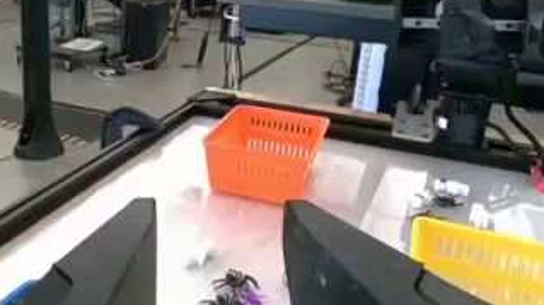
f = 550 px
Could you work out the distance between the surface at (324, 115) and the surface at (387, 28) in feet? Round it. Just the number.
1

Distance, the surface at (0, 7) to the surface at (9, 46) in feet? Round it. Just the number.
4

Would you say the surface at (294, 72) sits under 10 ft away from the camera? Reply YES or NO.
NO

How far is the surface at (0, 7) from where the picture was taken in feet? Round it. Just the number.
19

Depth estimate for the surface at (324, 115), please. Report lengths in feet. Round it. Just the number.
3

